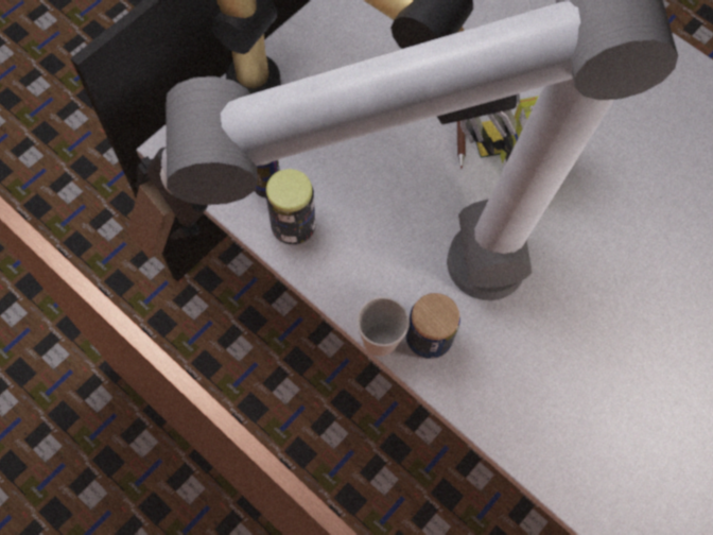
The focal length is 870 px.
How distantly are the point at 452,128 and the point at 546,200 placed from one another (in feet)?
1.516

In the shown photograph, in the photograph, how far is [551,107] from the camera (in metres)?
1.064

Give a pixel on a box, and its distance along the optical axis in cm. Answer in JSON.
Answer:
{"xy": [151, 220], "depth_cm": 126.7}

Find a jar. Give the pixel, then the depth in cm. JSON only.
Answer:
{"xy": [291, 206], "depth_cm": 144.3}

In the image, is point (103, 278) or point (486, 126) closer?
point (486, 126)

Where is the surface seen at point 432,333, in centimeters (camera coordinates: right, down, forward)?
(12.2, 10.7, 139.6)

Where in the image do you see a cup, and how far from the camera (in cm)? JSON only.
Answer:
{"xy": [382, 325], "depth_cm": 151.7}

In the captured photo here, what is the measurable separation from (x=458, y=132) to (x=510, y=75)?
0.706 meters

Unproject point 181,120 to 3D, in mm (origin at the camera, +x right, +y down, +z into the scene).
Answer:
(-208, -175, 1036)

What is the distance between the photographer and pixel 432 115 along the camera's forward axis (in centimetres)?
100.6

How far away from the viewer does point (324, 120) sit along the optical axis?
3.294 feet

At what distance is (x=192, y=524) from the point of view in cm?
213.2

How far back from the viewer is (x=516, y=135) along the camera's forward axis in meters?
1.534

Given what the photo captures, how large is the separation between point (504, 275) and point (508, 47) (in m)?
0.584

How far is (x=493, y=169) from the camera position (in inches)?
64.80

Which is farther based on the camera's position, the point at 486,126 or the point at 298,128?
the point at 486,126

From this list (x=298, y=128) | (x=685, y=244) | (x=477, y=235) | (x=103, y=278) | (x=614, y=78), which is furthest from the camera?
(x=103, y=278)

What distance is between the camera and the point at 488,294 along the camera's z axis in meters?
1.513

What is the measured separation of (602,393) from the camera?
1482 millimetres

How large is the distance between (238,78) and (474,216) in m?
0.544
